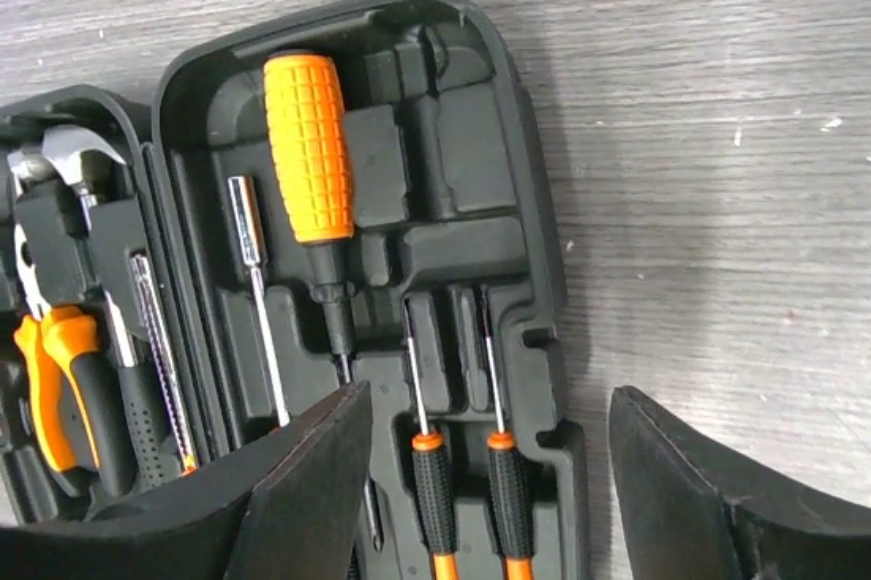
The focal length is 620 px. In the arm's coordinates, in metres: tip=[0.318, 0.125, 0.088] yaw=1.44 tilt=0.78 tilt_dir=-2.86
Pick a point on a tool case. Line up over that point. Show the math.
Tool case: pixel (454, 218)
Going straight down, the gripper lands at: (550, 352)
Gap right in the image: about -0.037 m
Gap up in the image: about 0.042 m
Image right, in the arm's axes = (cos(yaw), sin(yaw)) = (cos(1.44), sin(1.44)) = (0.130, 0.991)
Image up, in the arm's axes = (-sin(yaw), cos(yaw)) = (-0.991, 0.130)
Move = gap right * image right + gap up * image up = -0.037 * (0.130, 0.991) + 0.042 * (-0.991, 0.130) = (-0.046, -0.031) m
Goal = tip + move = (0.318, 0.125) + (-0.046, -0.031) = (0.272, 0.094) m
Distance to move = sqrt((-0.046)^2 + (-0.031)^2) = 0.055 m
Lined up before the move (within 0.02 m)? 0.055 >= 0.02, so no
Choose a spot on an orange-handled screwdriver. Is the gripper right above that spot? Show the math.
Orange-handled screwdriver: pixel (508, 476)
Going straight down, the gripper lands at: (550, 352)
Gap right in the image: about -0.014 m
Gap up in the image: about -0.044 m
Image right, in the arm's axes = (cos(yaw), sin(yaw)) = (cos(1.44), sin(1.44)) = (0.130, 0.991)
Image up, in the arm's axes = (-sin(yaw), cos(yaw)) = (-0.991, 0.130)
Move = gap right * image right + gap up * image up = -0.014 * (0.130, 0.991) + (-0.044) * (-0.991, 0.130) = (0.042, -0.020) m
Goal = tip + move = (0.318, 0.125) + (0.042, -0.020) = (0.360, 0.105) m
Distance to move = sqrt(0.042^2 + (-0.020)^2) = 0.047 m
Lined up (within 0.02 m)? 0.047 >= 0.02, so no
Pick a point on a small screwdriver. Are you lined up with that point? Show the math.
Small screwdriver: pixel (430, 455)
Going straight down, the gripper lands at: (550, 352)
Gap right in the image: about -0.044 m
Gap up in the image: about -0.042 m
Image right, in the arm's axes = (cos(yaw), sin(yaw)) = (cos(1.44), sin(1.44)) = (0.130, 0.991)
Image up, in the arm's axes = (-sin(yaw), cos(yaw)) = (-0.991, 0.130)
Move = gap right * image right + gap up * image up = -0.044 * (0.130, 0.991) + (-0.042) * (-0.991, 0.130) = (0.036, -0.049) m
Goal = tip + move = (0.318, 0.125) + (0.036, -0.049) = (0.354, 0.076) m
Distance to move = sqrt(0.036^2 + (-0.049)^2) = 0.061 m
Lined up (within 0.02 m)? 0.061 >= 0.02, so no
